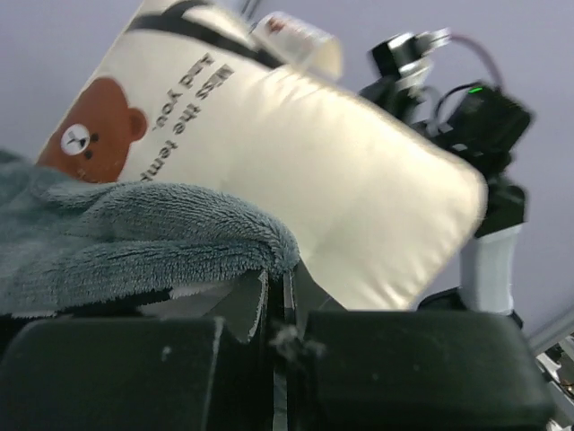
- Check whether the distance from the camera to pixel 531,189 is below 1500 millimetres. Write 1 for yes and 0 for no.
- 1
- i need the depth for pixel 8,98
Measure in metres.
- Around 0.637 metres.
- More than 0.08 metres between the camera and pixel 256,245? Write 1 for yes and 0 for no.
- 1
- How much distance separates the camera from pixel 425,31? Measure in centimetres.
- It's about 76.3 centimetres away.
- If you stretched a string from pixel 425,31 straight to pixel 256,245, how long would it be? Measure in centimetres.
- approx 82.5 centimetres
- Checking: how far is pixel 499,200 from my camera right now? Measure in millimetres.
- 370 millimetres or so.
